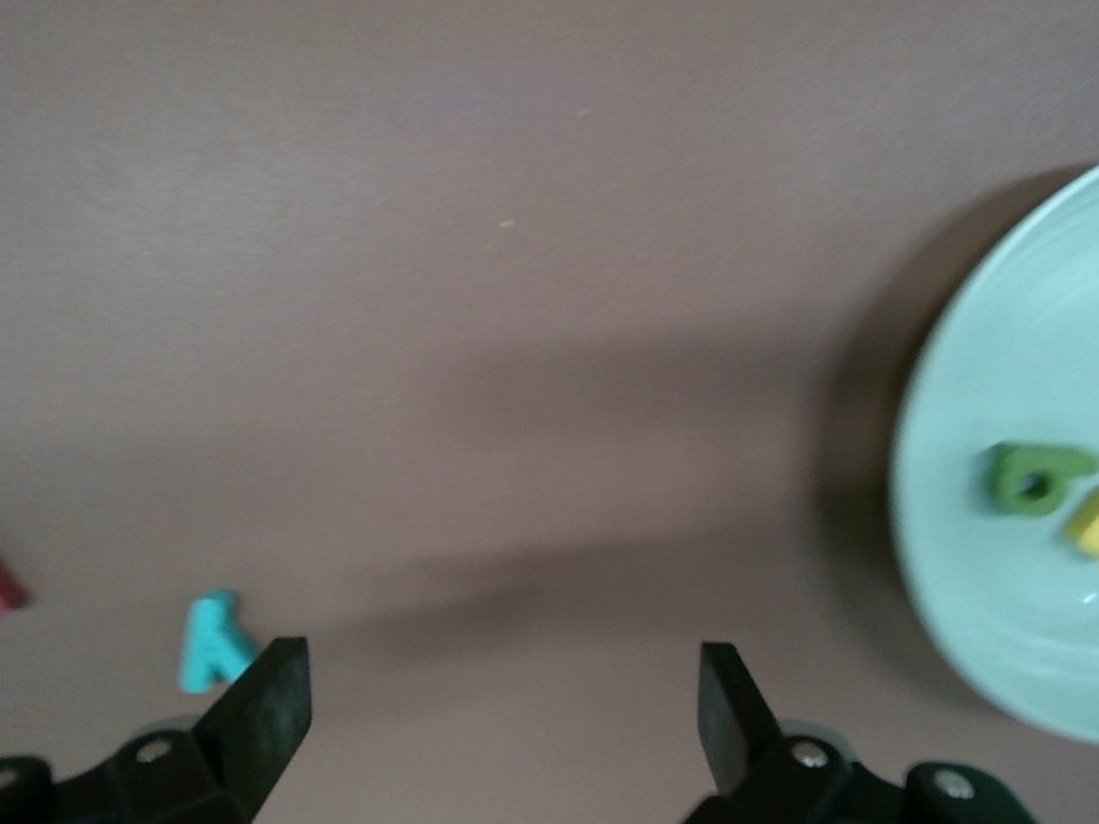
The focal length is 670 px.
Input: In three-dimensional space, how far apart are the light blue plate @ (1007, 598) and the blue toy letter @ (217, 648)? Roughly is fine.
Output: about 27 cm
